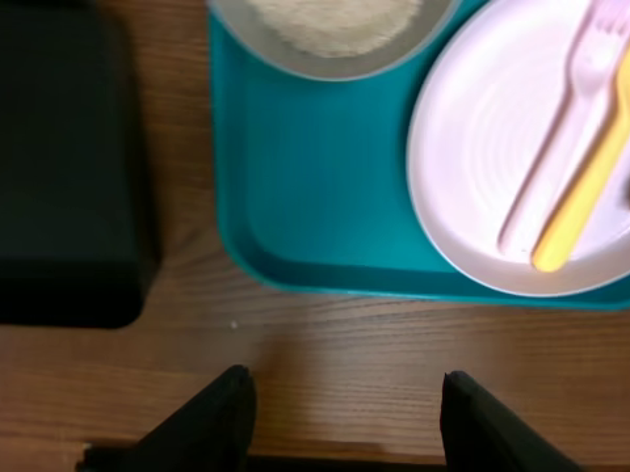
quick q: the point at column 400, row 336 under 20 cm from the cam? no
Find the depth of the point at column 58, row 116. 25.7 cm
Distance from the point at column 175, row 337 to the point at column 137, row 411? 8.2 cm
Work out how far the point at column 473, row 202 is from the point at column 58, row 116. 25.0 cm
